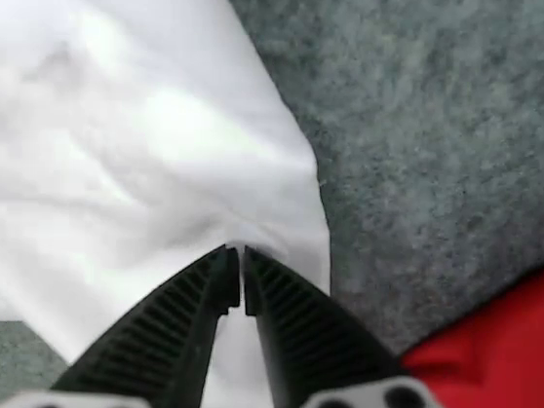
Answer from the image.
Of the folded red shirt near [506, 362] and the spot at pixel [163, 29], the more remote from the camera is the folded red shirt near [506, 362].
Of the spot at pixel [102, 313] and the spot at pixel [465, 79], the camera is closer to the spot at pixel [465, 79].
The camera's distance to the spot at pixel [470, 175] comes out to 12 centimeters.
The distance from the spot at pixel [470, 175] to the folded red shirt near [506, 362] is 6 centimeters.
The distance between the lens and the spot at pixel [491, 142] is 12 centimeters.
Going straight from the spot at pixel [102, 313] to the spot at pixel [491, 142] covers 13 centimeters.
